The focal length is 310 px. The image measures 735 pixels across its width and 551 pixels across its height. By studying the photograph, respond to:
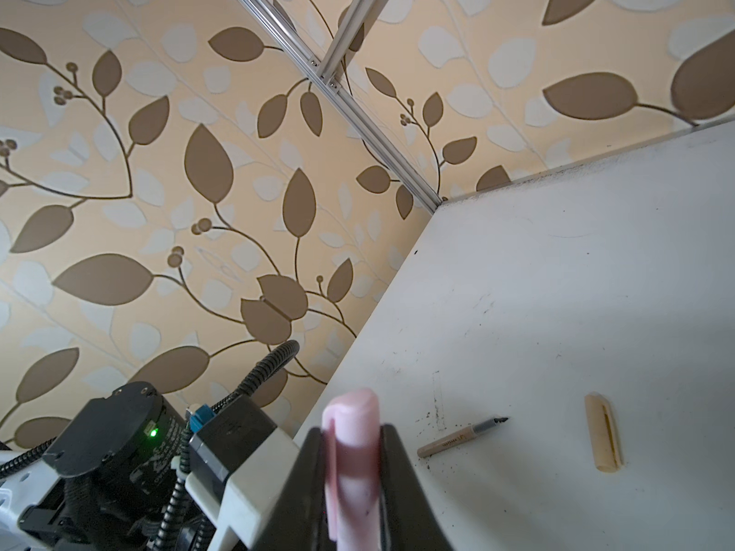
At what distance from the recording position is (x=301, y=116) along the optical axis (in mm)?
730

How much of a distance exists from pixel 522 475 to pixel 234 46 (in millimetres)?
868

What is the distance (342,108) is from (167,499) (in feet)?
2.528

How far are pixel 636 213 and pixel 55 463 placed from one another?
569mm

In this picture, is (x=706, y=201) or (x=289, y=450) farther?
(x=706, y=201)

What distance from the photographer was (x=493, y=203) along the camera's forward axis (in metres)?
0.632

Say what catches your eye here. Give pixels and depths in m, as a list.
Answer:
- pink cap (350, 419): 0.085 m

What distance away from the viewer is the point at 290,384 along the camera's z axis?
73.4 centimetres

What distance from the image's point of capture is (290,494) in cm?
7.0

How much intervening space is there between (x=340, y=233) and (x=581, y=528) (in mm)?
643

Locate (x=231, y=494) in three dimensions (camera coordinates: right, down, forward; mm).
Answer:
(-55, 83, 124)

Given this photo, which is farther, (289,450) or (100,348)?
(100,348)

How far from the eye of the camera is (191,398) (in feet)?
2.107

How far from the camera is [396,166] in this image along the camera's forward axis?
2.692 ft

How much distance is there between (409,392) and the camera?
48.3cm

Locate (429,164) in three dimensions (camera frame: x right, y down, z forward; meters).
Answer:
(0.153, -0.261, 0.776)

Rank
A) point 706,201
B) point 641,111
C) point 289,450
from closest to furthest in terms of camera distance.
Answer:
point 289,450
point 706,201
point 641,111

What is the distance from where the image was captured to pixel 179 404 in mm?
632
